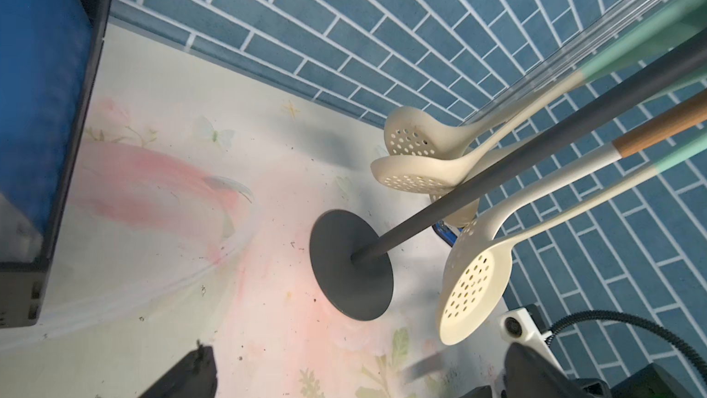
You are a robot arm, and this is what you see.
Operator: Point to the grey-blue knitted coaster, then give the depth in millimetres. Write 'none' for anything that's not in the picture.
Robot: none
Operator: At which pixel can you see a rack, and how far away, in millimetres? Write 'none' for anything that's not in the picture.
Robot: column 347, row 264, 393 mm
